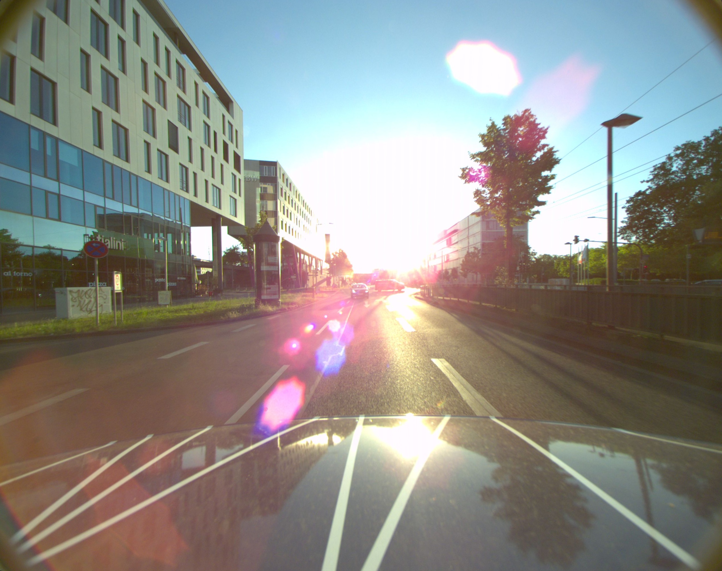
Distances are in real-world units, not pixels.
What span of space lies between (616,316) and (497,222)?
672 centimetres

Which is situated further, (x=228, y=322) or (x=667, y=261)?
(x=667, y=261)

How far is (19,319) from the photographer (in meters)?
12.7

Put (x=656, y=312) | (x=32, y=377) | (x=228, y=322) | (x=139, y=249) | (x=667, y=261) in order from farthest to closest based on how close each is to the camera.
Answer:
1. (x=667, y=261)
2. (x=139, y=249)
3. (x=228, y=322)
4. (x=32, y=377)
5. (x=656, y=312)

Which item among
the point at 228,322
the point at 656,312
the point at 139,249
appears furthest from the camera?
the point at 139,249

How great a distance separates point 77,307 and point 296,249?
5895 cm

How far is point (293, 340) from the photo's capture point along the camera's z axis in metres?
7.72

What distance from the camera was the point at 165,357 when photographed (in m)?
6.14

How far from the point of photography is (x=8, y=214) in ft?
44.3

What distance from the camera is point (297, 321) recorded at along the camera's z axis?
11.4 m

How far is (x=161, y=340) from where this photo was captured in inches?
318

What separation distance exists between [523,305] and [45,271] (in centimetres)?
2502

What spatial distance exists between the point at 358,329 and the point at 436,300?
1058 cm

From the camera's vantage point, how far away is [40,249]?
14.8 meters

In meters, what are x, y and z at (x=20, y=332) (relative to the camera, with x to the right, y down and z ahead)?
(-11.81, 1.52, 8.75)

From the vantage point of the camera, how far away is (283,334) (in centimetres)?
857

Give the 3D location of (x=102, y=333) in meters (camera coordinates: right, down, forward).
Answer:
(-8.48, 1.46, 8.27)

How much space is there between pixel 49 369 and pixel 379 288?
37.2 meters

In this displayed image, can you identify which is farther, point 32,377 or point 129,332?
point 129,332

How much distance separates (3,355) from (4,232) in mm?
12864

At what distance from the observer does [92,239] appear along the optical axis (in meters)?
17.5

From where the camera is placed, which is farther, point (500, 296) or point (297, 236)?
point (297, 236)

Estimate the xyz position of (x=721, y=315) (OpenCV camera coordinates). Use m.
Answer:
(5.24, 0.39, 3.70)
